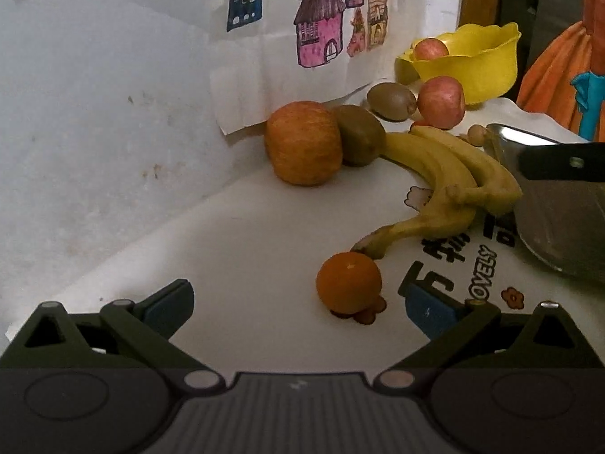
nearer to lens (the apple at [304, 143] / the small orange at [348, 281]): The small orange.
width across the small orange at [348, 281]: 3.4 cm.
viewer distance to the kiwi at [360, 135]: 27.3 cm.
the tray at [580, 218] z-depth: 25.5 cm.
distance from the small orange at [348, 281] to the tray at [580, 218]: 28.6 cm.
